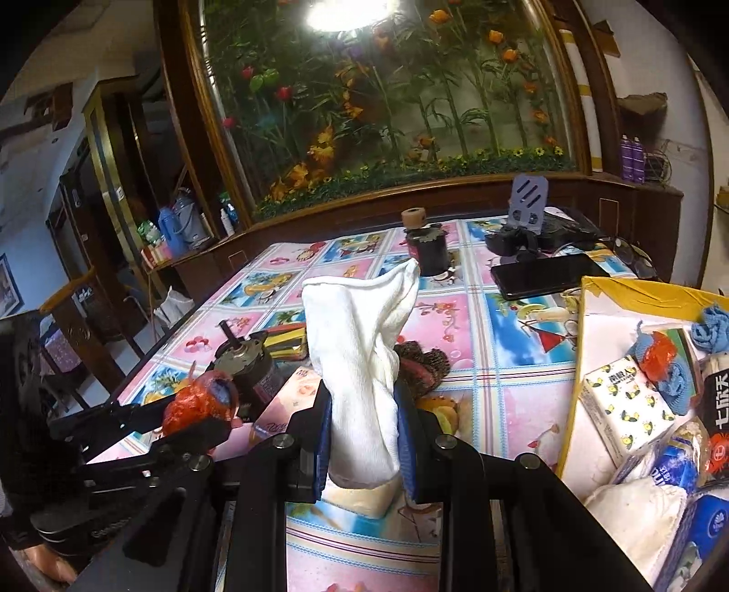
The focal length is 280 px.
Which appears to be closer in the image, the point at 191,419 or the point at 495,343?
the point at 191,419

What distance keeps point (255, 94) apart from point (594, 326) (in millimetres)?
1625

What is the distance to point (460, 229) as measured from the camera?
0.505 meters

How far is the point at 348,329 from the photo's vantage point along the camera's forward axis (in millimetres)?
123

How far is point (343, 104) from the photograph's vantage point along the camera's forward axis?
102.1 centimetres

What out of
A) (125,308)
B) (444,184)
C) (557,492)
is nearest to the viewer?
(557,492)

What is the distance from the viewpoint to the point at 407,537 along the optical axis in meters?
0.126

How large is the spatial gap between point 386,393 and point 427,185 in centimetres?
120.6

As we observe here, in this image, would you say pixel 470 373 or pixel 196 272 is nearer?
pixel 470 373

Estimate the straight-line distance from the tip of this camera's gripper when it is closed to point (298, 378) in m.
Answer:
0.123

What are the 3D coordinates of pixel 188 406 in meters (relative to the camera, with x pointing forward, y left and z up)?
(0.140, 0.103, -0.055)

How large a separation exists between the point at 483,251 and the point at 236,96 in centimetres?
154.5

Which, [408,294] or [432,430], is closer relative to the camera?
[432,430]

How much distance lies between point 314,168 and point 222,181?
0.648 metres

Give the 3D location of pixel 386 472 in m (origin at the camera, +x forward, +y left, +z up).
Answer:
(0.097, -0.010, -0.061)

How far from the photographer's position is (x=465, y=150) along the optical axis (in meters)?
1.054

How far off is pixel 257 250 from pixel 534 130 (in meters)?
1.590

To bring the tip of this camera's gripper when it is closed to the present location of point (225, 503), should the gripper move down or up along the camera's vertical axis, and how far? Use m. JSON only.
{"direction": "down", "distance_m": 0.019}

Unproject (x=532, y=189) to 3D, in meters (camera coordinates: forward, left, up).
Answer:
(0.290, -0.228, 0.165)

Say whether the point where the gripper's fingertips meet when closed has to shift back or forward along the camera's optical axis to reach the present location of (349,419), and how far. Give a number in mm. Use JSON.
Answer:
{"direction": "back", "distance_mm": 31}

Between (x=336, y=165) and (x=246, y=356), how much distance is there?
4.088 ft

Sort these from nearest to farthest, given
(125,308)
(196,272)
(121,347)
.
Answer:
(196,272) < (125,308) < (121,347)

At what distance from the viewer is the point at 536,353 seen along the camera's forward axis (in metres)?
0.213

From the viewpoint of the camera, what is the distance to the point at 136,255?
1656mm

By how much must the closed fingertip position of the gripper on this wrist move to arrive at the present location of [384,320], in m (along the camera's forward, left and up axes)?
(0.011, -0.012, 0.033)

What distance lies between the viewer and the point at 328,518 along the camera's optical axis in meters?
0.148

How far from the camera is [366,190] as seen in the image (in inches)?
49.16
